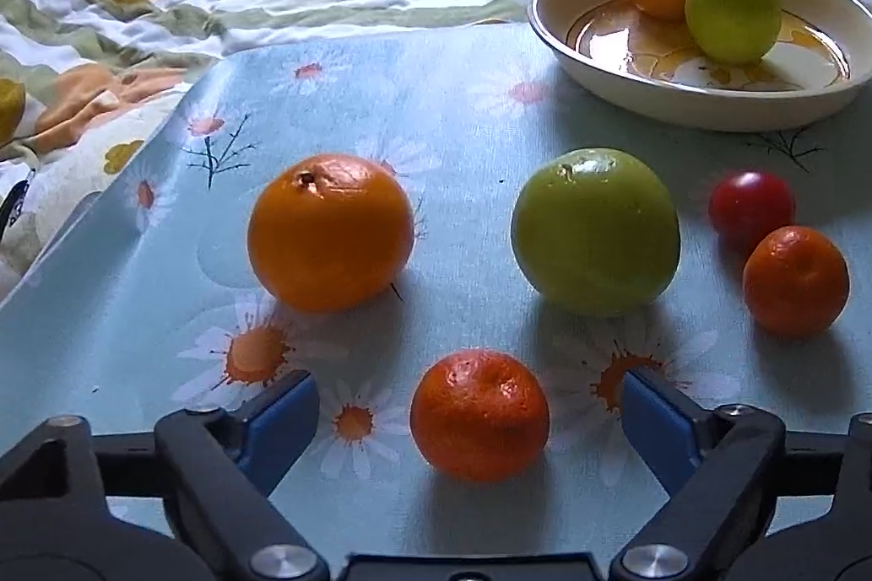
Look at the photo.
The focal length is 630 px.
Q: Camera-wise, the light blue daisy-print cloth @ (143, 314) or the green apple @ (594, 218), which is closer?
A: The green apple
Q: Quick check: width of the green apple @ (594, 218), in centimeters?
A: 5.3 cm
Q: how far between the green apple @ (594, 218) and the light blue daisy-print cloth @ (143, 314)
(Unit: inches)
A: 7.3 in
